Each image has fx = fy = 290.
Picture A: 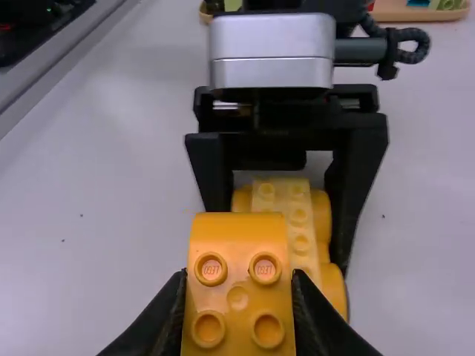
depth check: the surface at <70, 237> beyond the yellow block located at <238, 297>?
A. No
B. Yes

B

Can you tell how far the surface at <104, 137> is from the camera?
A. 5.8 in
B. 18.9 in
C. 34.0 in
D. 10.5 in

D

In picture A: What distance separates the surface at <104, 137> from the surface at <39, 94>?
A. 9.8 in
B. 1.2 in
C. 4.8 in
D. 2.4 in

C

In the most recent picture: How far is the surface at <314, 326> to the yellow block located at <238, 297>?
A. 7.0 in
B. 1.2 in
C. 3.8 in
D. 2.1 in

B

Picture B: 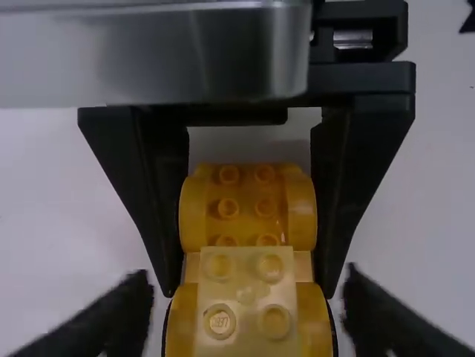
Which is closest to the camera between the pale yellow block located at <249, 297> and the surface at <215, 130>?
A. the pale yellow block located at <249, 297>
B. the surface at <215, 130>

A

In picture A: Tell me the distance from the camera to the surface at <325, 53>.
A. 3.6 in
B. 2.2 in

A

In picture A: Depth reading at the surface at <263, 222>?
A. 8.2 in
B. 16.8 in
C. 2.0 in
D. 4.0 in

D

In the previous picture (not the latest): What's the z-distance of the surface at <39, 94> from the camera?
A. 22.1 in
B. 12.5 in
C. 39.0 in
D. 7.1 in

B

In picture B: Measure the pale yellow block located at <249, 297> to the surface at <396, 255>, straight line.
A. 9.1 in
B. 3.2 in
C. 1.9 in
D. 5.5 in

B

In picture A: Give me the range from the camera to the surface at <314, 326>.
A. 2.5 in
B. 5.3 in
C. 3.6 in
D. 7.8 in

A

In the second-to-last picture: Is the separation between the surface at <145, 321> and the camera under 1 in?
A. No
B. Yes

A

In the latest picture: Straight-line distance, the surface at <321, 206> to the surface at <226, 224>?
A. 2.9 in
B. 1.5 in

B

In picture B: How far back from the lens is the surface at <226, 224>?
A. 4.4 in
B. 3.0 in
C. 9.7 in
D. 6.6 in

A

